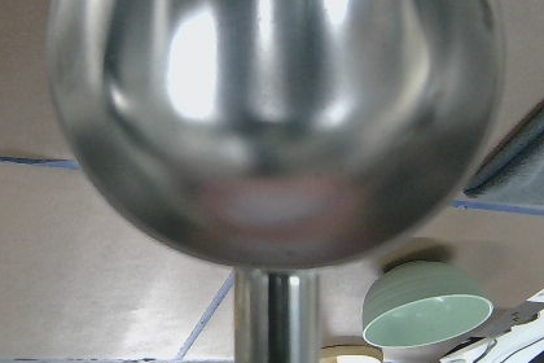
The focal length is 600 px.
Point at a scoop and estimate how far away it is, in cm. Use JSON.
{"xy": [275, 46], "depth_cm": 9.0}
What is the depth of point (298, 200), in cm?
9.2
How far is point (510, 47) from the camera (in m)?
0.400
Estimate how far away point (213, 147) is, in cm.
9.1
